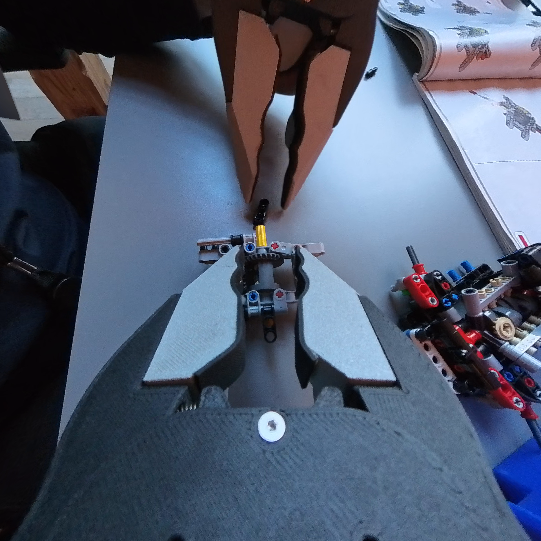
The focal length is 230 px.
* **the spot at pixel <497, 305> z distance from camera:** 143mm.
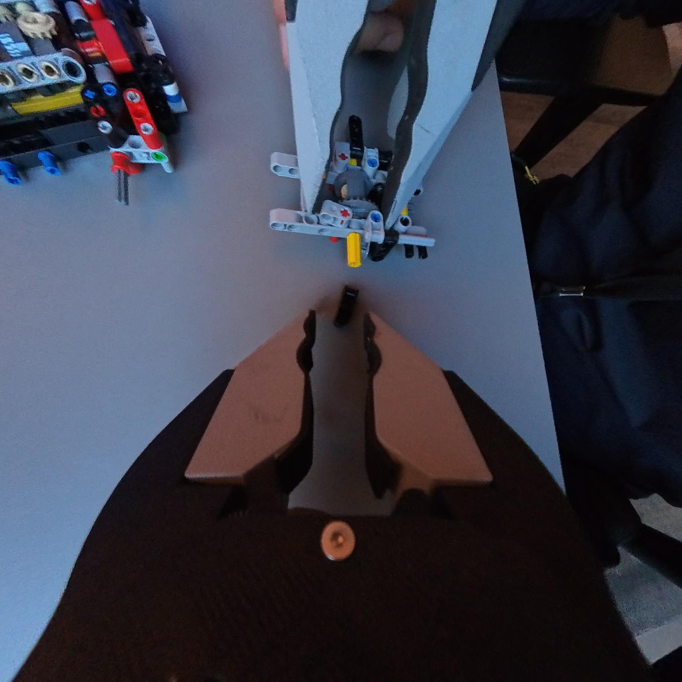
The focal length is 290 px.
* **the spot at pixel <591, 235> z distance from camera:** 225mm.
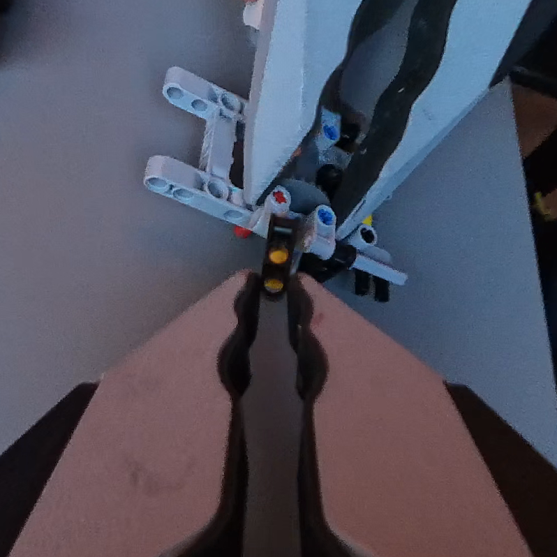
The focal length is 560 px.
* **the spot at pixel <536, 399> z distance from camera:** 217mm.
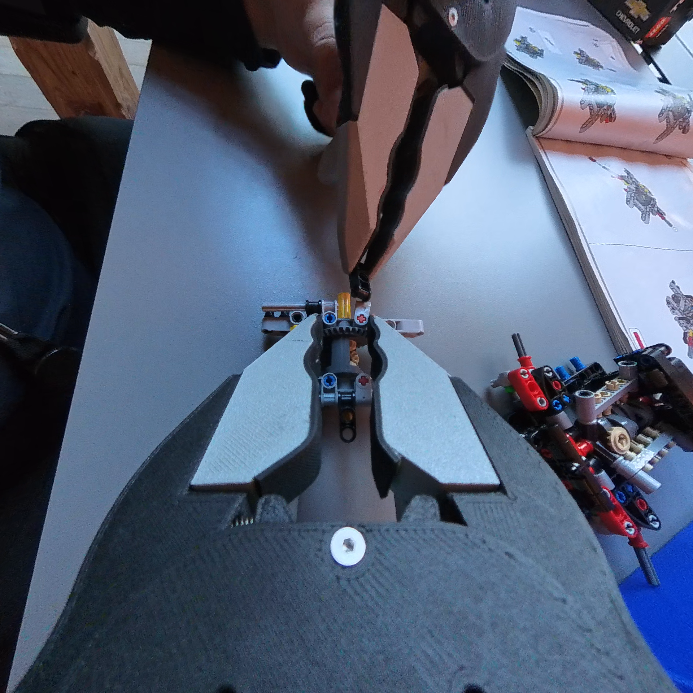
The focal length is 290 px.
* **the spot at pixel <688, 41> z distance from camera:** 445mm.
